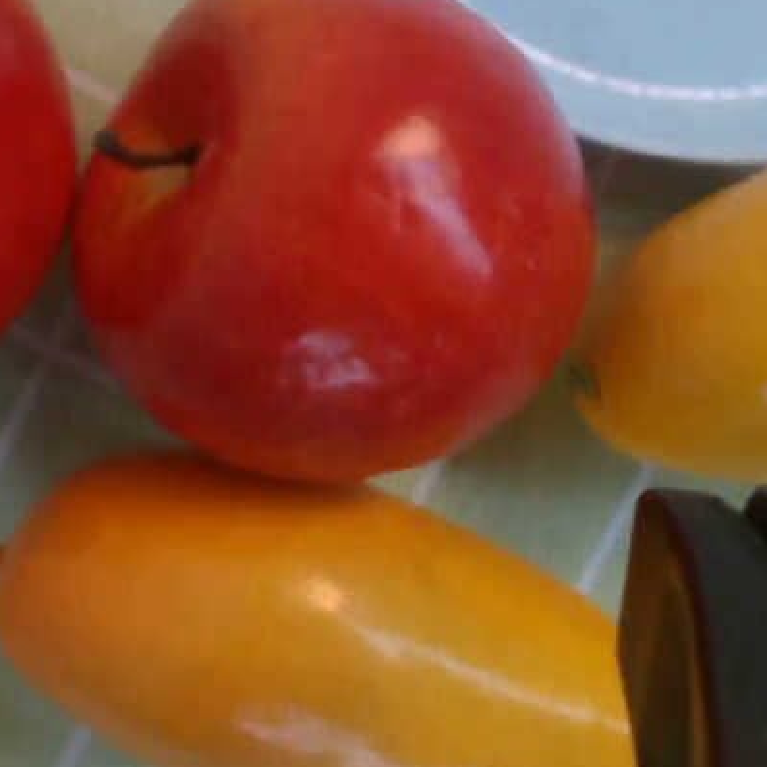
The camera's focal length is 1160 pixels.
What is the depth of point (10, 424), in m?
0.23
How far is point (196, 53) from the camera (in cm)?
16.8
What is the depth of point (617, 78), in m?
0.22
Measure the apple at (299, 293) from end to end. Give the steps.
Real span ≈ 7.5 cm
Edges: (205, 447), (472, 15)
Span in the image = √((472 - 205)² + (447 - 15)²) = 508 px
